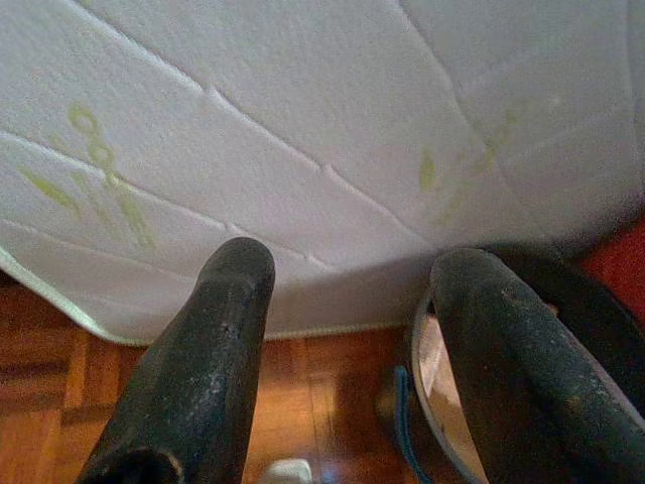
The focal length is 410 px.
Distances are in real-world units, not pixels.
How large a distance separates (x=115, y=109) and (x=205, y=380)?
0.233m

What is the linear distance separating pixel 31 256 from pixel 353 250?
299mm

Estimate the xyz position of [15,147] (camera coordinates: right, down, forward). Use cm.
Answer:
(-19.6, -6.3, 26.0)

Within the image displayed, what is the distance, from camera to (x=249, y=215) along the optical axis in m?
0.347

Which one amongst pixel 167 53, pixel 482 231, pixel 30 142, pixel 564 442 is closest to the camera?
pixel 564 442

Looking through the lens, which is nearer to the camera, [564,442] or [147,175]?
[564,442]

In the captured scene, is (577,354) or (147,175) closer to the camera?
(577,354)

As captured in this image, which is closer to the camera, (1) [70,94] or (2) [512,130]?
(1) [70,94]

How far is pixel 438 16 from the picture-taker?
21.2 centimetres

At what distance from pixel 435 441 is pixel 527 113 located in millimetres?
285

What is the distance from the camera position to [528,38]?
0.230 meters

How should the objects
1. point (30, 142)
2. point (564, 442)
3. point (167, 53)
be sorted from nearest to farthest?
point (564, 442)
point (167, 53)
point (30, 142)

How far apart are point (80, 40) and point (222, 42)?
69mm

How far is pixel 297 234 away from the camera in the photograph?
381 millimetres

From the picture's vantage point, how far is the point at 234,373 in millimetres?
64

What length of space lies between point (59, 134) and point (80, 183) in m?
0.047

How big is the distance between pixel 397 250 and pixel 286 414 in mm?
359

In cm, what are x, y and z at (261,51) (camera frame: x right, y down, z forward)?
(-3.3, -10.5, 21.9)

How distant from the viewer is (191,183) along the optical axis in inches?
11.99

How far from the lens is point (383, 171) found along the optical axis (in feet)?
1.046

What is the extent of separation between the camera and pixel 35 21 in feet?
0.635

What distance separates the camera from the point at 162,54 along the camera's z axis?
21.4cm

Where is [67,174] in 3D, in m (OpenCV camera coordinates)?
(-0.179, -0.050, 0.286)
